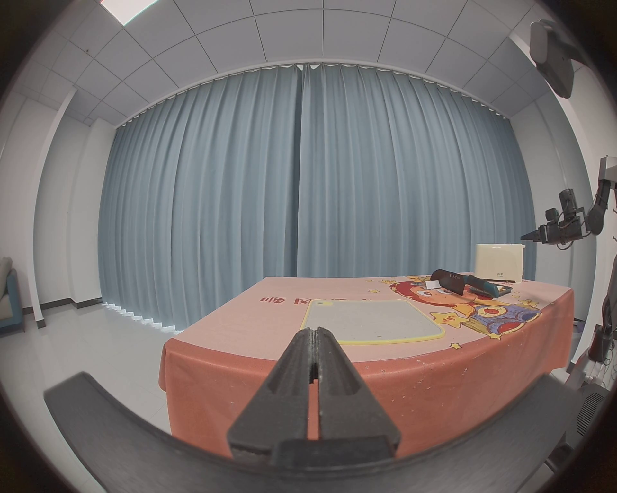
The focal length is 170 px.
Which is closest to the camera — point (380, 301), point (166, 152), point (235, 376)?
point (235, 376)

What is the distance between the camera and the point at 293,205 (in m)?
1.261

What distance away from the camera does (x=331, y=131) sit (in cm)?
124.6

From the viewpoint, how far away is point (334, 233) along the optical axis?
1.264 meters

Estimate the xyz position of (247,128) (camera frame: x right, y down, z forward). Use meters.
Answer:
(-0.535, -1.042, 1.265)

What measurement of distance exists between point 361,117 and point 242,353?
176.8cm

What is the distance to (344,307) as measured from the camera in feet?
1.260

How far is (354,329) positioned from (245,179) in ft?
4.482

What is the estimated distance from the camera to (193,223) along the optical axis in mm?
1317

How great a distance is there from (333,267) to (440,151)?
4.916 feet

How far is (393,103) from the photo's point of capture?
1.238 metres

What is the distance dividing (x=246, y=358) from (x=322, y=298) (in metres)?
0.285

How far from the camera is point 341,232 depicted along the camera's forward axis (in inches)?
50.06

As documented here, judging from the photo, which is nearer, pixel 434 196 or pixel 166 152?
pixel 434 196

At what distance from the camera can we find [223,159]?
4.192 feet

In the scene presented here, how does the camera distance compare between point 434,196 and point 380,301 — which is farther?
point 434,196

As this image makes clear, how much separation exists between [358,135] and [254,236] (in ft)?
3.997

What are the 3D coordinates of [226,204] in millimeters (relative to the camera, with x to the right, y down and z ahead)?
(-694, -347, 1320)

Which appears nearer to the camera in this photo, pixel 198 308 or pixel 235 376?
pixel 235 376

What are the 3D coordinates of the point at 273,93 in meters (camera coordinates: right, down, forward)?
(-0.330, -1.461, 1.255)

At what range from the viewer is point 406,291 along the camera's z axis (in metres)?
0.492

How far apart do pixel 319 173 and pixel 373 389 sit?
52.30 inches

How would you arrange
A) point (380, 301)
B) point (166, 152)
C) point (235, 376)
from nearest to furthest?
point (235, 376)
point (380, 301)
point (166, 152)
